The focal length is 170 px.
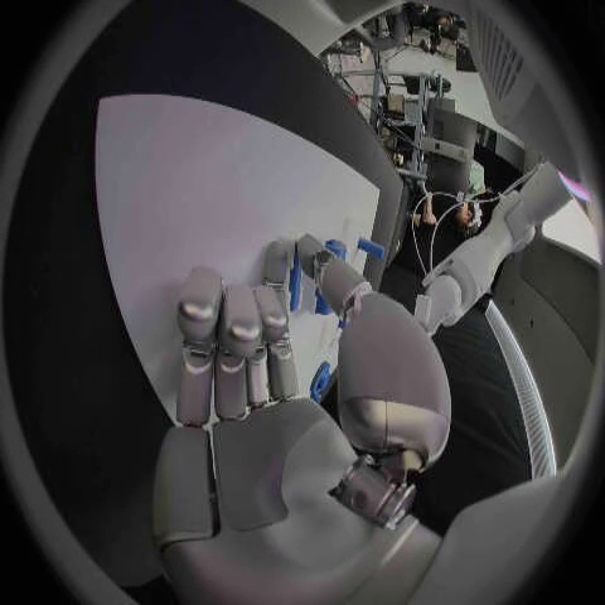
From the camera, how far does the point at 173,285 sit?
0.251ft

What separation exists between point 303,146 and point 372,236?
27.1 cm

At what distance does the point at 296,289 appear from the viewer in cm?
14.8

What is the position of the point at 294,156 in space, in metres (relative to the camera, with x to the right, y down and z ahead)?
(-0.003, -0.088, 0.111)

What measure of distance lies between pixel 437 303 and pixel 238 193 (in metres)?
0.407

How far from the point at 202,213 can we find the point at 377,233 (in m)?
0.387

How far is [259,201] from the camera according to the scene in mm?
103

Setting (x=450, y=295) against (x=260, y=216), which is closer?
(x=260, y=216)

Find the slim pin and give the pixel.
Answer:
[296, 279]

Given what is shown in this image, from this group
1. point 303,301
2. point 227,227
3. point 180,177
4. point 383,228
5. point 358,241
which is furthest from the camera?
point 383,228

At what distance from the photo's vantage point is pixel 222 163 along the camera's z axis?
7.6 centimetres

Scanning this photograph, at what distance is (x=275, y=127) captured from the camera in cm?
9.1

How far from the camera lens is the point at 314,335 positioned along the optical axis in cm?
24.8

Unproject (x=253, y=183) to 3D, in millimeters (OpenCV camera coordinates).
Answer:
(-28, -60, 95)

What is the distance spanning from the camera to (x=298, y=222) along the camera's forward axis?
0.139 metres

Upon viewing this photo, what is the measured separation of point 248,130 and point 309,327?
18.7 centimetres

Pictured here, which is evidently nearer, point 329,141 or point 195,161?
point 195,161

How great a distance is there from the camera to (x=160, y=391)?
0.274ft
